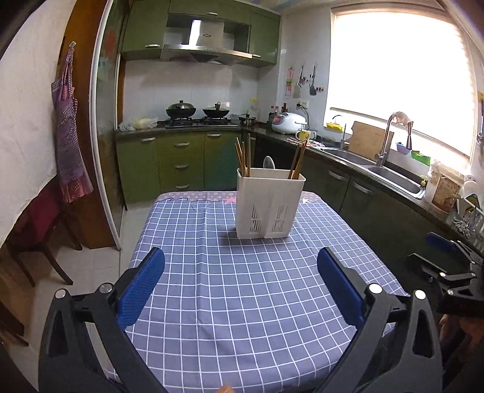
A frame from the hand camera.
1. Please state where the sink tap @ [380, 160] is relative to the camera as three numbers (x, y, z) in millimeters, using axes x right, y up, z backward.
(964, 259, -992)
